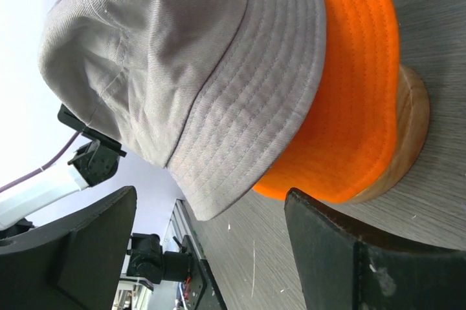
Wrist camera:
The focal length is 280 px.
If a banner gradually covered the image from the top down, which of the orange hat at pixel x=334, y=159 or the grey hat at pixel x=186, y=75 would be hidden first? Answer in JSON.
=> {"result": "the grey hat"}
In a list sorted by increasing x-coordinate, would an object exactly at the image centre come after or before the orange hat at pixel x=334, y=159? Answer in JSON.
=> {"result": "before"}
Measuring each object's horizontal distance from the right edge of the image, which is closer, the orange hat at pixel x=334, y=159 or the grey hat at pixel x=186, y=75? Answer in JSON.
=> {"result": "the orange hat"}
